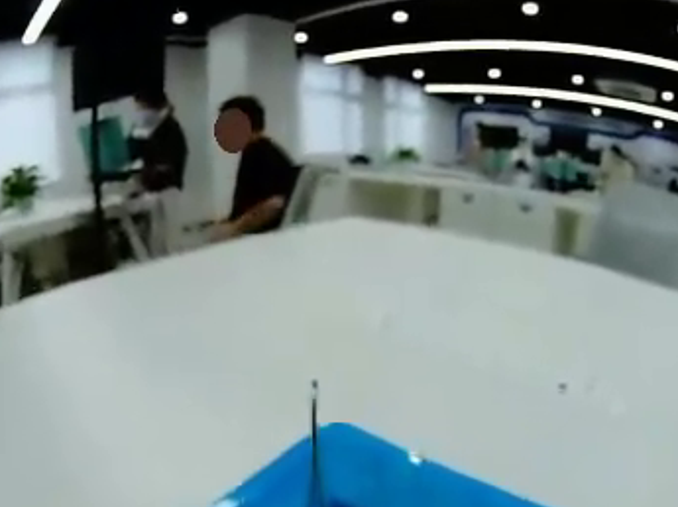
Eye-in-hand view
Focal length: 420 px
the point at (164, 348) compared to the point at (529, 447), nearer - the point at (529, 447)
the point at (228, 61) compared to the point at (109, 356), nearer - the point at (109, 356)
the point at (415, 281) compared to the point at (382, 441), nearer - the point at (382, 441)
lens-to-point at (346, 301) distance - 20.8 inches
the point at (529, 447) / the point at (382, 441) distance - 5.7 inches
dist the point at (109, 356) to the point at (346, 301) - 11.6 inches
